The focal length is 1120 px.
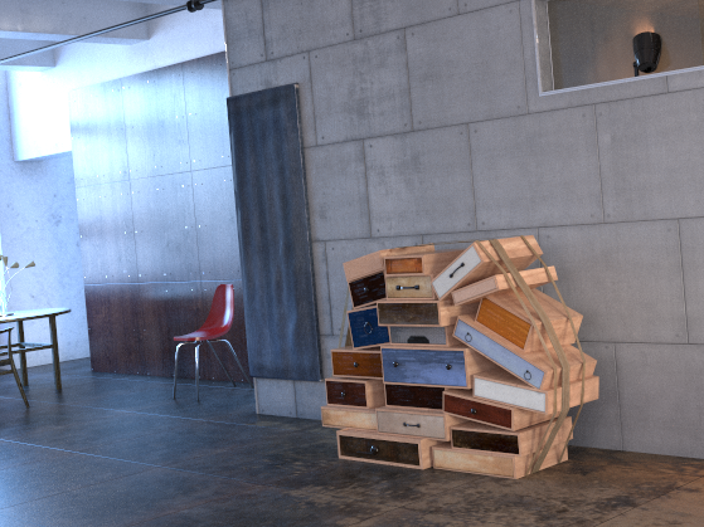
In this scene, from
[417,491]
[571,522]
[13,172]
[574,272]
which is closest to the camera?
[571,522]

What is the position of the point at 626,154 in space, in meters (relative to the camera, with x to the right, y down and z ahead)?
(1.55, -0.62, 6.18)

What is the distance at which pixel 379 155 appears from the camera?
7.71 meters

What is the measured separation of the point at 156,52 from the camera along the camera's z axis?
455 inches

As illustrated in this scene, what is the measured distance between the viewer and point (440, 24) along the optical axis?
23.5 feet

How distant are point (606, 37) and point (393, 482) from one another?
2.82 meters

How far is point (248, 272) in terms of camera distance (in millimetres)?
8878

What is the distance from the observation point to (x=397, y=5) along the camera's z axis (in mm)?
7447

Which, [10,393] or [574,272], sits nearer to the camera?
[574,272]

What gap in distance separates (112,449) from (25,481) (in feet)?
2.78

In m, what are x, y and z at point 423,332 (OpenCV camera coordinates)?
(0.42, 0.41, 6.56)

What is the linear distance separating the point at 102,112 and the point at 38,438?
4.53 metres

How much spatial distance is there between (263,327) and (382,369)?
220 centimetres

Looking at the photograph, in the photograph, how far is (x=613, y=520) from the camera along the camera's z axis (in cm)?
507

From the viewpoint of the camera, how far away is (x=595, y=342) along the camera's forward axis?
6483 mm

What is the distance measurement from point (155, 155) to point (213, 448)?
15.3 feet

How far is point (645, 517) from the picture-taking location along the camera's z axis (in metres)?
5.05

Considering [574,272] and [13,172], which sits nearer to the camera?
[574,272]

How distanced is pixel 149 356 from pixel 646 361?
7.01 meters

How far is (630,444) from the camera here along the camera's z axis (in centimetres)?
636

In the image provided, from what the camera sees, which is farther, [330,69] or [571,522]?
[330,69]

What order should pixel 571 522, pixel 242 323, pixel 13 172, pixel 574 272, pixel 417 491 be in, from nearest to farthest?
1. pixel 571 522
2. pixel 417 491
3. pixel 574 272
4. pixel 242 323
5. pixel 13 172

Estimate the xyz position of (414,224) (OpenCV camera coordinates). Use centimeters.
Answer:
(43, -26, 751)
